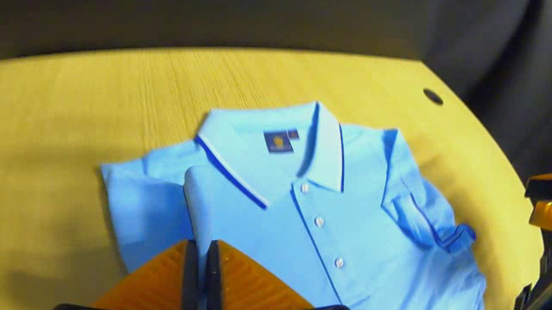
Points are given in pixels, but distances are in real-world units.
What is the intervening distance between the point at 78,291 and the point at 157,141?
17.4 cm

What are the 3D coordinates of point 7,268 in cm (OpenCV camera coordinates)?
(-18.9, 11.2, 11.8)

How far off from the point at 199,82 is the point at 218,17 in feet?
0.32

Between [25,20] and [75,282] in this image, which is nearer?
[75,282]

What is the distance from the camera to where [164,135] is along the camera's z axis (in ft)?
0.84

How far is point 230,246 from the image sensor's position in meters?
0.14

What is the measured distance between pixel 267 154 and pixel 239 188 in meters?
0.06

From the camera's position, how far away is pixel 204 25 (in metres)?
0.30

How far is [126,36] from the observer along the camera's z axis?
274 mm

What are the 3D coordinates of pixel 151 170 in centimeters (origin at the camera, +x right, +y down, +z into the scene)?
(-10.6, 1.7, 22.4)

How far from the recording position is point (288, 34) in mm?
378

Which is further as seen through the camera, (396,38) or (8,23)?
(396,38)

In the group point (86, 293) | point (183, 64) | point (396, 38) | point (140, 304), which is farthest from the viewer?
point (396, 38)

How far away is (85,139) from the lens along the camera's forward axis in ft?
0.72

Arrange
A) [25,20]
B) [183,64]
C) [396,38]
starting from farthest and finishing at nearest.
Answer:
[396,38]
[183,64]
[25,20]

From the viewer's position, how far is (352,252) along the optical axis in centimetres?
23.2

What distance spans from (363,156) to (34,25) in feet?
1.37

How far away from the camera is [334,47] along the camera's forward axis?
0.44 m

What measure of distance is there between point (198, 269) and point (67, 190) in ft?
0.51

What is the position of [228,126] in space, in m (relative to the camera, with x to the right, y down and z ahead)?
(-0.048, -0.033, 0.282)

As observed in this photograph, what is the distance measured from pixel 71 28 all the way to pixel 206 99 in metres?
0.19

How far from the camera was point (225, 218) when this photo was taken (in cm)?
21.9
